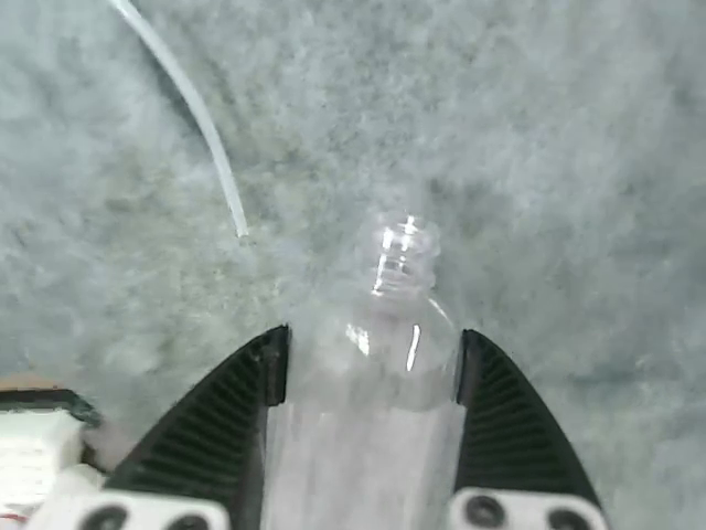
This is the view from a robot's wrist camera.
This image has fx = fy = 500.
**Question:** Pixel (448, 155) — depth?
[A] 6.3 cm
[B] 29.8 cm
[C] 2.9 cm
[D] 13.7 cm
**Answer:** D

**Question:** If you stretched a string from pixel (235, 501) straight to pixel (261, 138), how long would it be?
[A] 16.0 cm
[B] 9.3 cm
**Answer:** B

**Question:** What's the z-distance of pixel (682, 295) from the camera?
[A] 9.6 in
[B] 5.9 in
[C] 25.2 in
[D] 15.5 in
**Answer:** B

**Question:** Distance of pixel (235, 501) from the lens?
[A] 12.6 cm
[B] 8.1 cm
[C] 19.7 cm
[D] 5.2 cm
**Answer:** B

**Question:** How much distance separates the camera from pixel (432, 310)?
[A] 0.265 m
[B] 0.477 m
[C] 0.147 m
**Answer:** C

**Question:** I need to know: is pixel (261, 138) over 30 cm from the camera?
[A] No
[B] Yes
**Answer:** A

